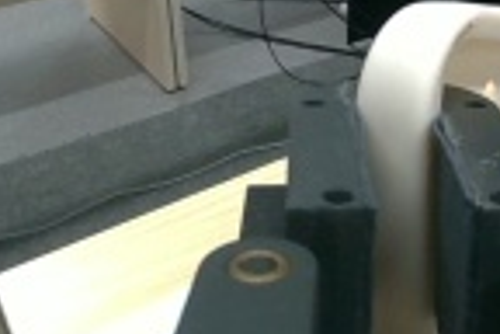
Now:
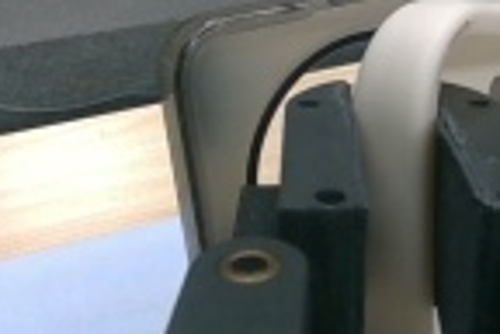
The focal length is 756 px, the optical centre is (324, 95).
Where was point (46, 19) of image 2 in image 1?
out of view
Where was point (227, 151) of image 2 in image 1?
out of view
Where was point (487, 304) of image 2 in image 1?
on the gripper
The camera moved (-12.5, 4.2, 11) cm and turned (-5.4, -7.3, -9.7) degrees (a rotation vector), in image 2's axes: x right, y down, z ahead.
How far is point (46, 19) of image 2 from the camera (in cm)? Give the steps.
In image 1: out of view, so can't triangulate
Depth by eye ≈ 162.5 cm
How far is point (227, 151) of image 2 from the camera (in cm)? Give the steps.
In image 1: out of view, so can't triangulate
Depth by eye ≈ 12.8 cm
